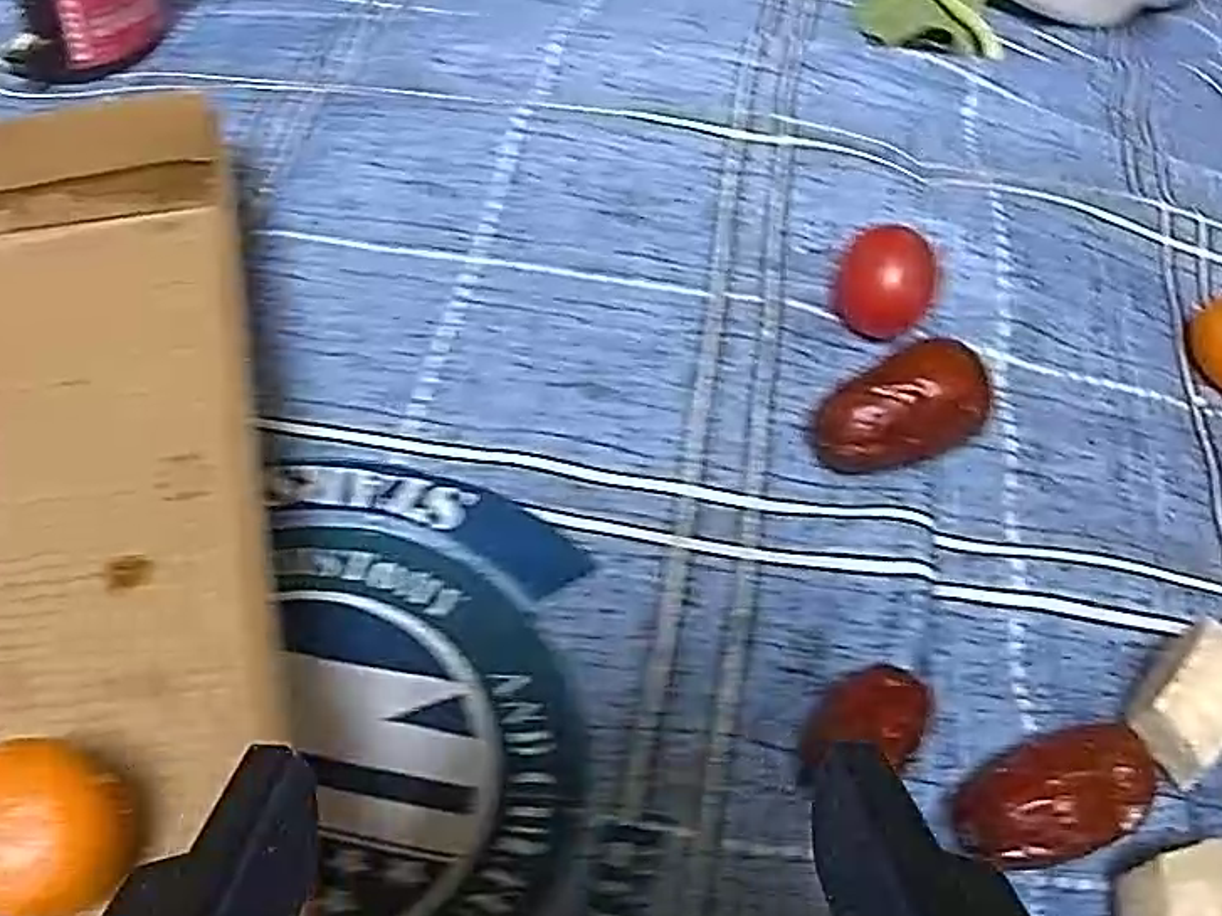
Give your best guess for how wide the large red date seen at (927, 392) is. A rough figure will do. 26 millimeters
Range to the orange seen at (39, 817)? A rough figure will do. 155 millimeters
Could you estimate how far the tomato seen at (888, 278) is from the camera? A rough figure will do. 266 millimeters
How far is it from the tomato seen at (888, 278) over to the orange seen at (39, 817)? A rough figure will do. 238 millimeters
